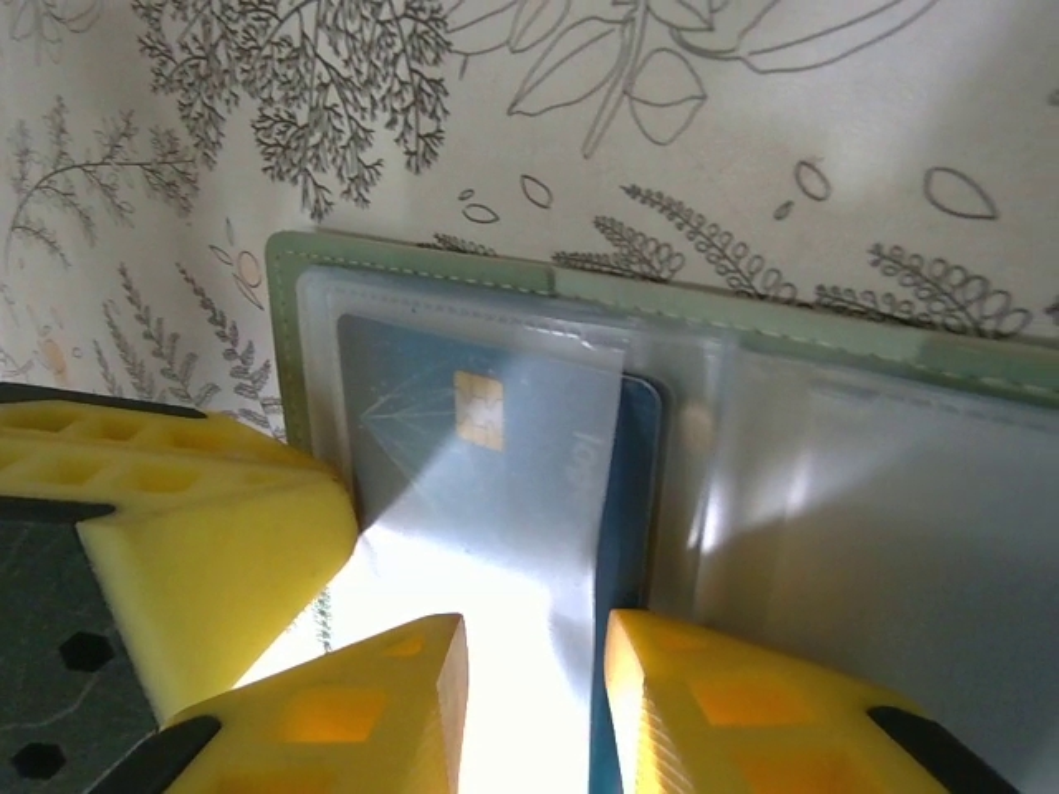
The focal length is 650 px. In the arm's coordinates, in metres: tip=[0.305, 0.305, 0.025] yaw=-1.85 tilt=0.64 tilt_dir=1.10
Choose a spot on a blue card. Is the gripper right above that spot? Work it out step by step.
Blue card: pixel (482, 449)
Spot straight below the gripper: (587, 599)
Gap right in the image ≈ -0.020 m
Gap up in the image ≈ 0.021 m
Image right, in the arm's axes = (cos(yaw), sin(yaw)) = (cos(-1.85), sin(-1.85)) = (-0.276, -0.961)
Image up, in the arm's axes = (-sin(yaw), cos(yaw)) = (0.961, -0.276)
Move = gap right * image right + gap up * image up = -0.020 * (-0.276, -0.961) + 0.021 * (0.961, -0.276) = (0.026, 0.013) m
Goal = tip + move = (0.305, 0.305) + (0.026, 0.013) = (0.331, 0.318) m
Length of the move = sqrt(0.026^2 + 0.013^2) = 0.029 m
Lined up (within 0.02 m)? 0.029 >= 0.02, so no
